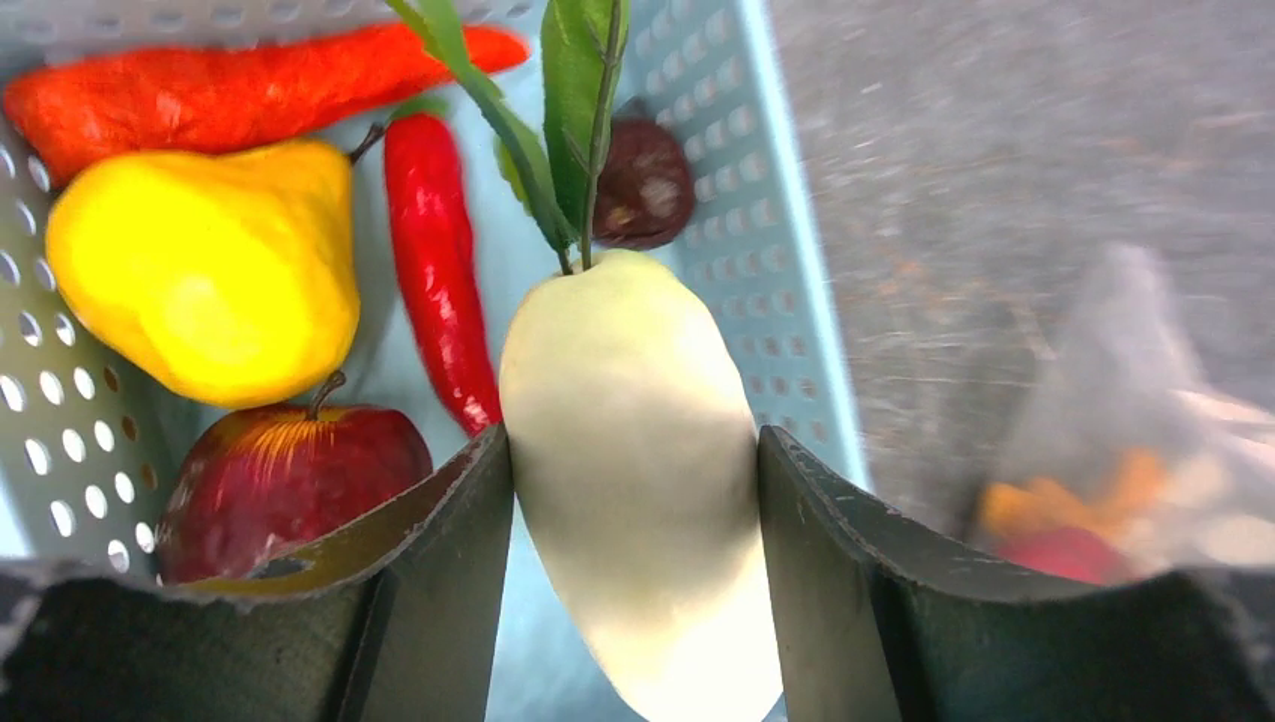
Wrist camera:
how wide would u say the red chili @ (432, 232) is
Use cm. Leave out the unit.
2.4
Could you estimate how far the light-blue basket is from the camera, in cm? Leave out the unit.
17.1
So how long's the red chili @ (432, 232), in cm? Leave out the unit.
10.4
